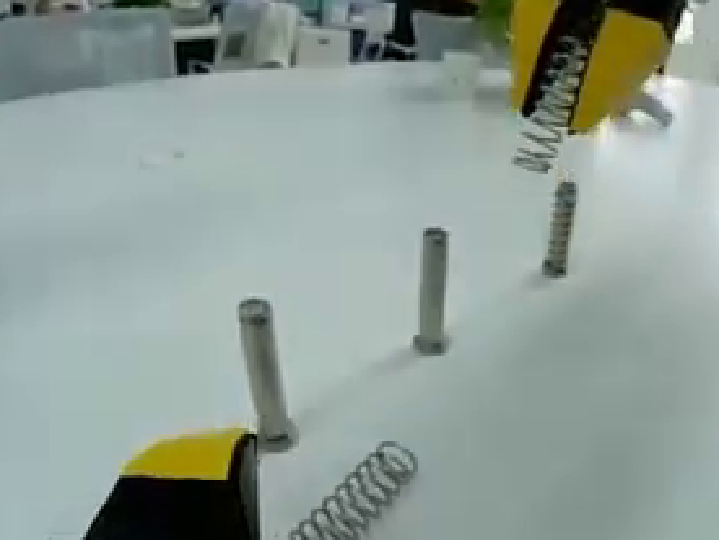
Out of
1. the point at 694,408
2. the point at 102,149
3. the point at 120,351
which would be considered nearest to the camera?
the point at 694,408

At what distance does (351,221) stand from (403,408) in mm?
201

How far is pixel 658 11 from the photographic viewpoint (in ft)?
0.48

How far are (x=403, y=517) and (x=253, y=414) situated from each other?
0.08 meters

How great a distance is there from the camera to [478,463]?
7.53 inches

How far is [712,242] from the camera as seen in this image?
360 mm

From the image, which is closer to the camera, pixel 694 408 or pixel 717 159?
pixel 694 408

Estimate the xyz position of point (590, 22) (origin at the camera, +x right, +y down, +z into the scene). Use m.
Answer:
(0.081, -0.091, 0.172)

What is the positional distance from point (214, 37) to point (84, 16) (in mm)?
2285

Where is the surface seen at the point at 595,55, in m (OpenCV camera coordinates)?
(0.077, -0.072, 0.162)

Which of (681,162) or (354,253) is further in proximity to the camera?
(681,162)

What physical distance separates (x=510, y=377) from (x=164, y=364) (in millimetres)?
158

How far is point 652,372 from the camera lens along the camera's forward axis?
229mm

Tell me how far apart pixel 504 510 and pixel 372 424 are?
63mm

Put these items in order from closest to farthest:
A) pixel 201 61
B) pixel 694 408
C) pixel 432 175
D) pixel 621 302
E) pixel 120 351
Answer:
pixel 694 408 → pixel 120 351 → pixel 621 302 → pixel 432 175 → pixel 201 61

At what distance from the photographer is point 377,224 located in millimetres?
396

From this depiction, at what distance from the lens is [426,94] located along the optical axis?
0.94 metres

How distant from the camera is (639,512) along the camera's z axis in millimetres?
160

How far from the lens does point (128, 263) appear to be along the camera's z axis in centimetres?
33.4

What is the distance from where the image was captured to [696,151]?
2.092 feet

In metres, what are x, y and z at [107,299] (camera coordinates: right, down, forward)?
(-0.147, 0.021, 0.293)

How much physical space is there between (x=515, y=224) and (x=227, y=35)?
2952mm

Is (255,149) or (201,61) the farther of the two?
(201,61)
